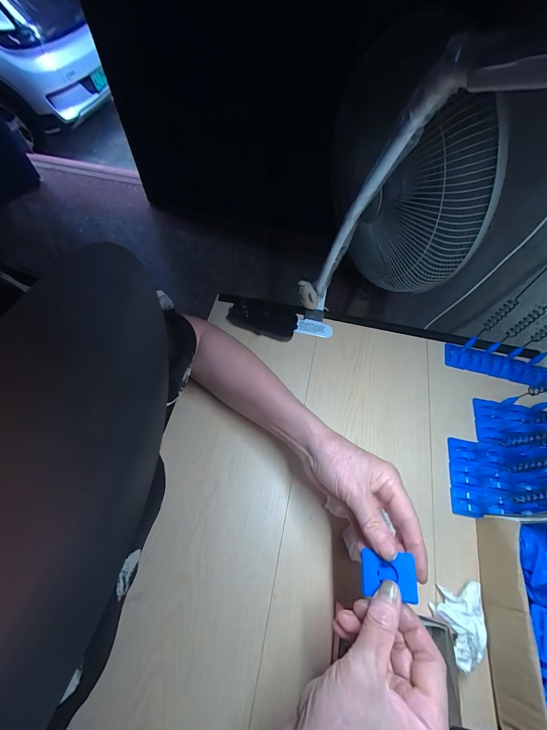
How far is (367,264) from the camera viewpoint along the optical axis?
687mm

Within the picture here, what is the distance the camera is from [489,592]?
1.099 ft

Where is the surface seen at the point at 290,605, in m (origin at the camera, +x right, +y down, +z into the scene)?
(0.019, 0.280, 0.341)

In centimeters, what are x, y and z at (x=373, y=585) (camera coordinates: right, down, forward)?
(8.7, 19.0, 25.3)

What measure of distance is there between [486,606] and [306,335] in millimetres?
413

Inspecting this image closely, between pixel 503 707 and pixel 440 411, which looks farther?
pixel 440 411

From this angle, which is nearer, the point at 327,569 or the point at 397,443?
the point at 327,569

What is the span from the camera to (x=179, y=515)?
37.5cm

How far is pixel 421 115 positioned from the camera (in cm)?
21.3

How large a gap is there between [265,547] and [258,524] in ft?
0.09

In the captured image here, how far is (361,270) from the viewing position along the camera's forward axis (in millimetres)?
714

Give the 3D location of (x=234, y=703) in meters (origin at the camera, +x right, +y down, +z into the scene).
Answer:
(-0.041, 0.351, 0.303)

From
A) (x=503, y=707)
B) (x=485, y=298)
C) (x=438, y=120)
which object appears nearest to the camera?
(x=503, y=707)

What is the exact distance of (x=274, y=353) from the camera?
0.49 m

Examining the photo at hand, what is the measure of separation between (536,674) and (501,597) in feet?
0.19

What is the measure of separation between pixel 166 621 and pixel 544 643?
39.4 cm

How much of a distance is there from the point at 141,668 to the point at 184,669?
0.149 feet

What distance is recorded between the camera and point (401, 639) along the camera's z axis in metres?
0.23

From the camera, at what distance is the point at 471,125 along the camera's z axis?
14.70 inches

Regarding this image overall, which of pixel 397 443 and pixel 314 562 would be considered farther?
pixel 397 443

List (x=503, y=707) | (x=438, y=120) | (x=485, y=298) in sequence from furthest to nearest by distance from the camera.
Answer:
(x=485, y=298), (x=438, y=120), (x=503, y=707)

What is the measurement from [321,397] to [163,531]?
280 mm

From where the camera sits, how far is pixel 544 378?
47.6 cm
